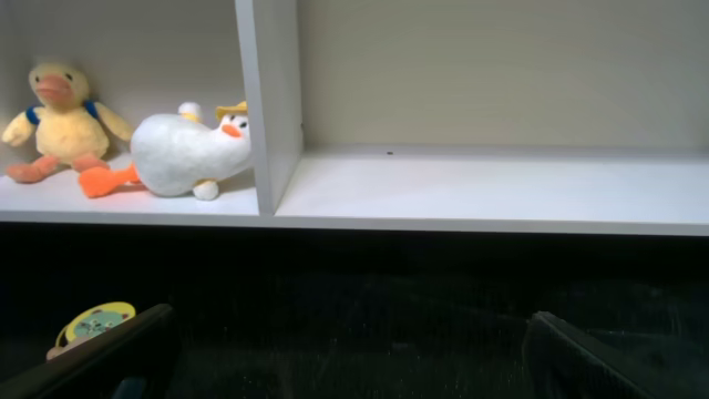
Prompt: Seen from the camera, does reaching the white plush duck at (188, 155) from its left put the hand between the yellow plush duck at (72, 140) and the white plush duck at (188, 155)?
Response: yes

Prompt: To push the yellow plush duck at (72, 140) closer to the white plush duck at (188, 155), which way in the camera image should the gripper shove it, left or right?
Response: right

